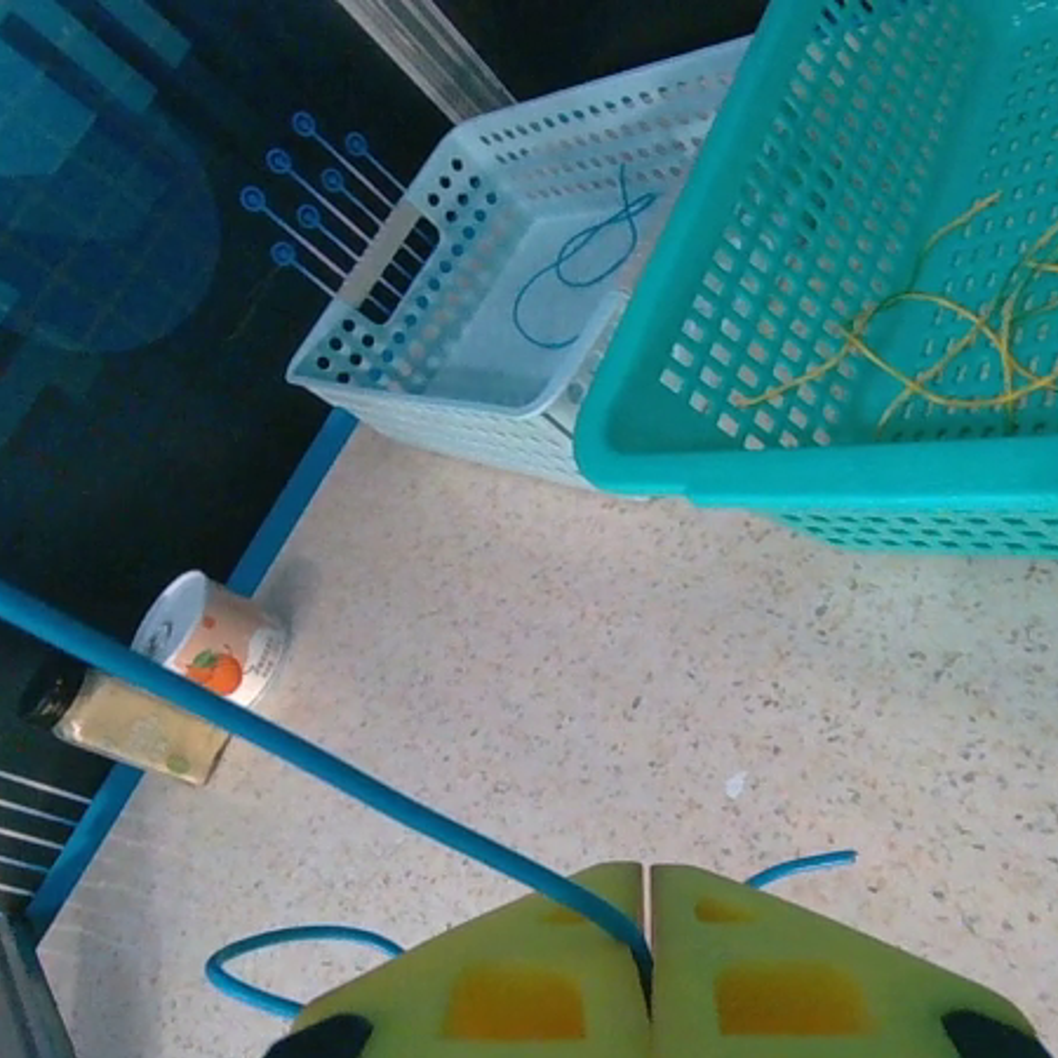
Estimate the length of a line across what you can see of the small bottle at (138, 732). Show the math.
Actual size ≈ 10.9 cm
Edge pixels: (31, 683), (213, 766)
Apparent size = √((213 − 31)² + (766 − 683)²) = 200 px
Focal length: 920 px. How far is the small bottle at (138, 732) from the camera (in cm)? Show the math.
Distance = focal length × actual size ÷ apparent size = 920 × 10.9 ÷ 200 = 50.1 cm
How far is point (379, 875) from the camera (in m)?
0.417
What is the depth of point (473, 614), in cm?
47.2
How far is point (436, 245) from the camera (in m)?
0.625
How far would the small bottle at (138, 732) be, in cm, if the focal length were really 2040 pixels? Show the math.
Distance = focal length × actual size ÷ apparent size = 2040 × 10.9 ÷ 200 = 111.2 cm
